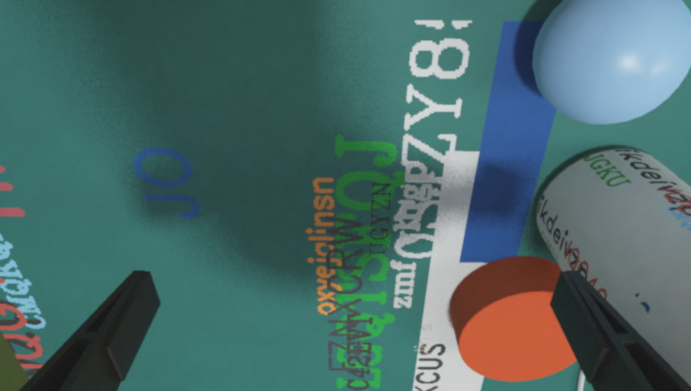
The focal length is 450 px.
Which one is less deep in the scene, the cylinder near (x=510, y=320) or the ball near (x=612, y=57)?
That's the ball.

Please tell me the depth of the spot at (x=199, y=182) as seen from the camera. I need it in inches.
7.5 inches or so.

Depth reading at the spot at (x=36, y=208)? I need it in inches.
It's about 7.8 inches away.

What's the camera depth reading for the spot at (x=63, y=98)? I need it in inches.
The spot at (x=63, y=98) sits about 6.7 inches away.

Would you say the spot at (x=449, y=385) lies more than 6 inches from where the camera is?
yes

